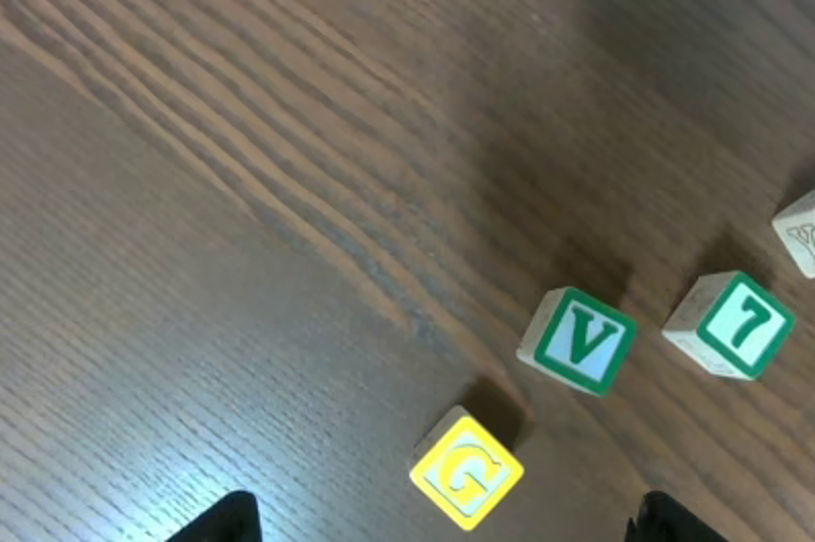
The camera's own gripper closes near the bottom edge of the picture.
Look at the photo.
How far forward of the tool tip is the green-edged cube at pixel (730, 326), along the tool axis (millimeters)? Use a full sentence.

The gripper's remaining advance to be level with the green-edged cube at pixel (730, 326) is 143 millimeters.

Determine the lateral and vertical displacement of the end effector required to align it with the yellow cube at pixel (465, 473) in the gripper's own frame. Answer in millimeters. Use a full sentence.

The in-plane displacement from the gripper axis to the yellow cube at pixel (465, 473) amounts to 9 millimeters to the right and 85 millimeters down.

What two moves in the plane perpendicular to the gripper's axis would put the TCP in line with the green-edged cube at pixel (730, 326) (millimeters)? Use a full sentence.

In the end effector's frame, pointing the fingers straight at the green-edged cube at pixel (730, 326) calls for a shift of 106 millimeters to the right and 44 millimeters down.

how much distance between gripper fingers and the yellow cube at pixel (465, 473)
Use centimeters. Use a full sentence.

The straight-line distance between the gripper tips and the yellow cube at pixel (465, 473) is 14.0 centimeters.

